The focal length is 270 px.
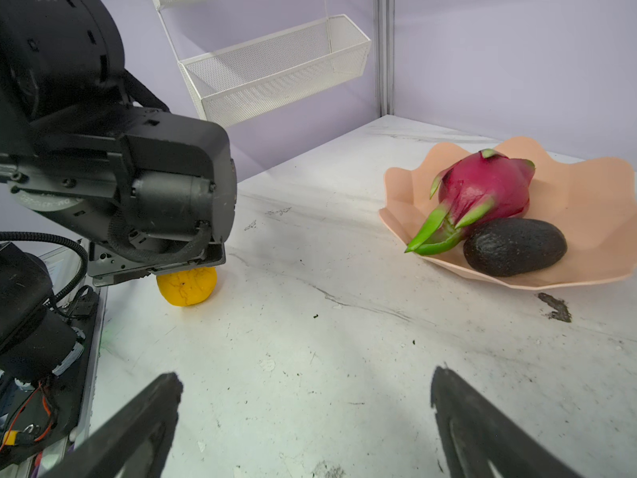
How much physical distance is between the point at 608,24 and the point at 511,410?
48.0cm

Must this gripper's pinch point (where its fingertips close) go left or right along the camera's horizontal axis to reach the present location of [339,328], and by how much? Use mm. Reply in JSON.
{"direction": "right", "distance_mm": 27}

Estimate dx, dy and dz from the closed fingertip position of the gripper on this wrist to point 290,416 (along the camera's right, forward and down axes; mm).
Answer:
(-18, 139, 95)

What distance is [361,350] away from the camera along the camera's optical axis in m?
0.267

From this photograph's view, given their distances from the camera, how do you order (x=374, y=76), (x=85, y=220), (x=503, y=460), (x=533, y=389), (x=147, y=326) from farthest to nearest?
(x=374, y=76), (x=147, y=326), (x=533, y=389), (x=85, y=220), (x=503, y=460)

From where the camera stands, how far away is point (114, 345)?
0.319 m

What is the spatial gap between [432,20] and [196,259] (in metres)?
0.643

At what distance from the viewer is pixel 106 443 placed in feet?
0.203

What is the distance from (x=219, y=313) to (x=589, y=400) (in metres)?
0.343

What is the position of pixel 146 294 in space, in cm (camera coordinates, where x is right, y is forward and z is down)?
(-25.1, 37.6, 7.6)

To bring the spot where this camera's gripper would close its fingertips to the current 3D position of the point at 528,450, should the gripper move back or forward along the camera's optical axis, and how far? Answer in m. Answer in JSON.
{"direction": "back", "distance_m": 0.033}

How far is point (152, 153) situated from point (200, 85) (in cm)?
44.5

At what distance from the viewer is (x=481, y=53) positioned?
1.667ft

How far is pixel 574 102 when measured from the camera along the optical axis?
433mm

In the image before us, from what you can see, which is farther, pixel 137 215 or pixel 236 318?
pixel 236 318

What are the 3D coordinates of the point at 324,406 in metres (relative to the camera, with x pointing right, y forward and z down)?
(0.004, 0.237, 0.135)

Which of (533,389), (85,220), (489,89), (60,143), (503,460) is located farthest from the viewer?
(489,89)

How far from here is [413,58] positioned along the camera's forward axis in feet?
2.078

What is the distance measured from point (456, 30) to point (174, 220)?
63.3 centimetres

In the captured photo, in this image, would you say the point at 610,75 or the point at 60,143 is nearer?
the point at 60,143

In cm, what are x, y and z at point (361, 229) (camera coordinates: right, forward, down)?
(6.2, 39.8, -1.3)

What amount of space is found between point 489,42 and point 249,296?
0.580m

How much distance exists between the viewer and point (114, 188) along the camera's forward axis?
0.469 feet

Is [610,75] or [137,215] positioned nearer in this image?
[137,215]

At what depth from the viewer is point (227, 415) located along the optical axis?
242 mm

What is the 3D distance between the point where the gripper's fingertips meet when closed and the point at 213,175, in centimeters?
10.7

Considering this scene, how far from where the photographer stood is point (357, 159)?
22.34 inches
